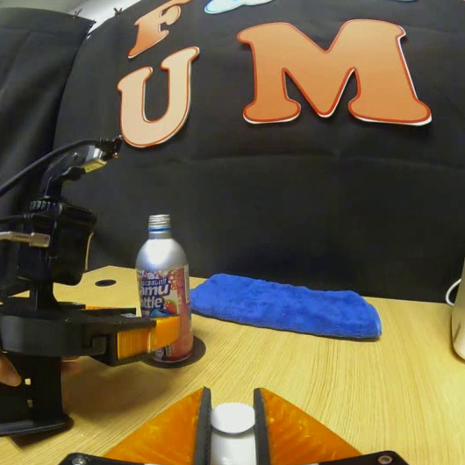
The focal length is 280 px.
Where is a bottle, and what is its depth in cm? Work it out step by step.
Pixel: (162, 299)
Endpoints: (138, 291), (189, 285)
Span in the image = sqrt((189 - 138)**2 + (291 - 285)**2) = 51 px
Real span ~ 5.6 cm
Depth = focal length * real span / span in the image = 280 * 5.6 / 51 = 30.7 cm
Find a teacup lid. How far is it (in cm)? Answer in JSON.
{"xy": [232, 439], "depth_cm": 10.3}
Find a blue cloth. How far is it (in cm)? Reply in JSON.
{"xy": [283, 307], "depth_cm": 44.3}
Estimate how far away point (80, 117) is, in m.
0.75
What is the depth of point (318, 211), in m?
0.48
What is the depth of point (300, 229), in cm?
51.2
